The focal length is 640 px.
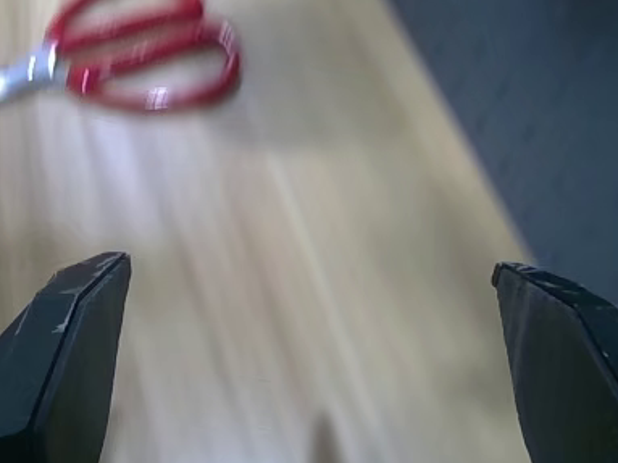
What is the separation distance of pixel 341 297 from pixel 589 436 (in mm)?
177

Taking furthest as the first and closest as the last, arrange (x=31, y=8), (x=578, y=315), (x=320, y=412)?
(x=31, y=8) → (x=320, y=412) → (x=578, y=315)

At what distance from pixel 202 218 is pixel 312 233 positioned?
0.048 m

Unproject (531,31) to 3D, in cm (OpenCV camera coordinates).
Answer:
(8.9, -8.1, 26.7)

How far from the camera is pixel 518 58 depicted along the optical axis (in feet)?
0.909

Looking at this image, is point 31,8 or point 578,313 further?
point 31,8

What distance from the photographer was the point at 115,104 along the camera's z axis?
11.74 inches

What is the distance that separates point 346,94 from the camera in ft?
1.073

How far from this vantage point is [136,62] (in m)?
0.312

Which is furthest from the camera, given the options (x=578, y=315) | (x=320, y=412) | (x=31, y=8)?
(x=31, y=8)

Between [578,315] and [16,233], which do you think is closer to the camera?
[578,315]

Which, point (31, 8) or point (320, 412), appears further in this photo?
point (31, 8)

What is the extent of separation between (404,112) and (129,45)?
0.141m

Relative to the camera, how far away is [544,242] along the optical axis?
11.19 inches

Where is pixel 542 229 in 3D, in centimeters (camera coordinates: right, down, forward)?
(10.0, -0.1, 28.4)

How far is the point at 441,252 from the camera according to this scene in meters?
0.287

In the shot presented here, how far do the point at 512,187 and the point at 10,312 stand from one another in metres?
0.220

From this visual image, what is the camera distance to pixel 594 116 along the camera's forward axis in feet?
0.803

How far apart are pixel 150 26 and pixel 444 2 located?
14.6 cm

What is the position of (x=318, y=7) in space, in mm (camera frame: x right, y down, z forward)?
(5, -123, 355)

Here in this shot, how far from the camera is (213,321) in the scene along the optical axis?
0.826 ft

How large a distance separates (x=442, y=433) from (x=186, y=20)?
0.235 meters

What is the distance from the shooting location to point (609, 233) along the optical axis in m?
0.250
